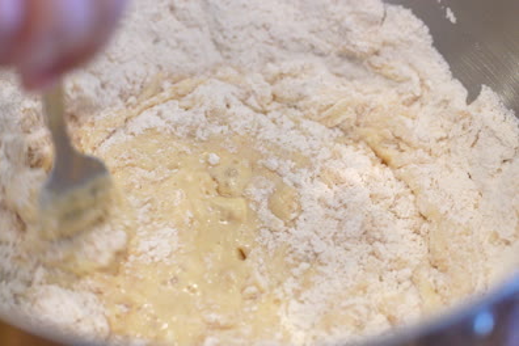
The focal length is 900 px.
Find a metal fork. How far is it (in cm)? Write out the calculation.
Pixel: (71, 180)
Opposite edges: (58, 84), (77, 232)
Size in pixels = √((77 - 58)² + (232 - 84)²) = 149 px
Physical size ≈ 6.5 cm
Distance = focal length · physical size / size in pixels = 900 · 6.5 / 149 = 39.3 cm
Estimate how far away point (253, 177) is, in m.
0.47
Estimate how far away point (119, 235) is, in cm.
41.7
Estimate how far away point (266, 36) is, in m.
0.50
